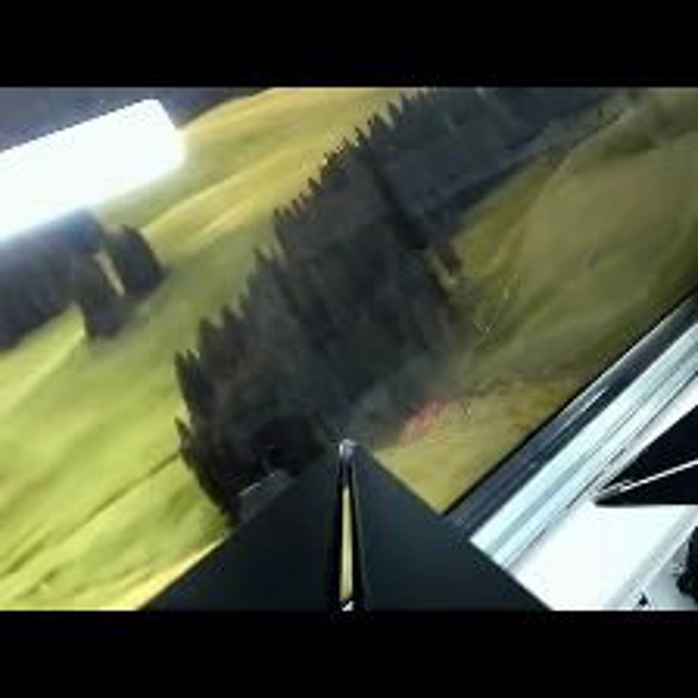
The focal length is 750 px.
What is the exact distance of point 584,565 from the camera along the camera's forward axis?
1.889 ft

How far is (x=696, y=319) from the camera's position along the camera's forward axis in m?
0.681

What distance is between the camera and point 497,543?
0.536 meters

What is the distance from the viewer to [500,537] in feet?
1.763

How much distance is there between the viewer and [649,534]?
0.610m

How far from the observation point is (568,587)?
565 millimetres

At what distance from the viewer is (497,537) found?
535mm
